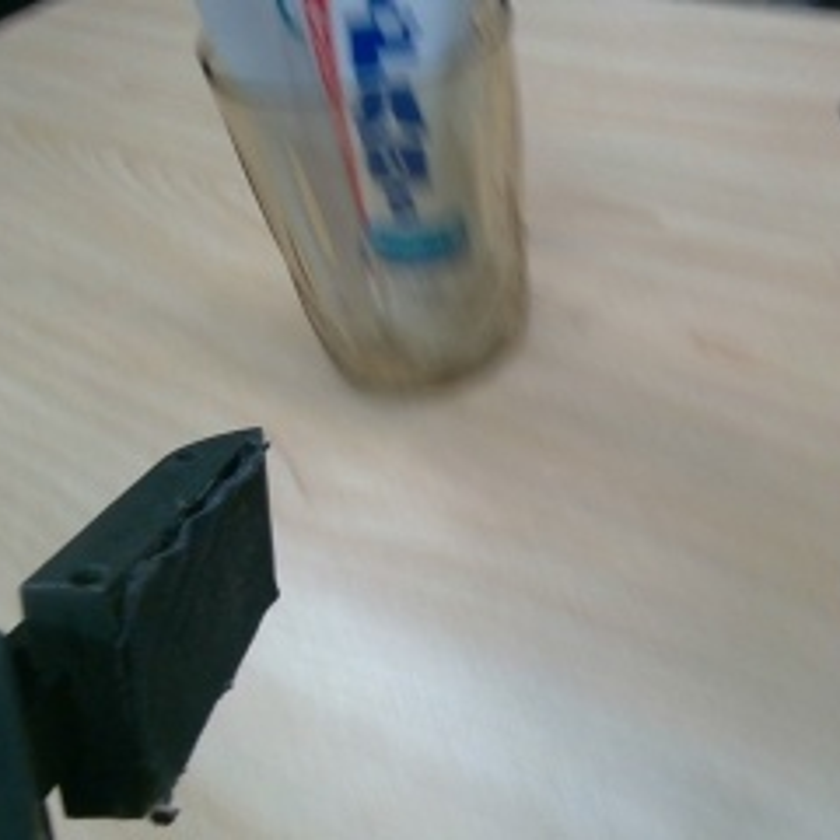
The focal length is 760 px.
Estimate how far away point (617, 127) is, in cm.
33.0
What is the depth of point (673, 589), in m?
0.188
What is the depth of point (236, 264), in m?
0.300
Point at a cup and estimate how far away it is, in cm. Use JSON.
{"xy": [386, 176], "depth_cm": 19.1}
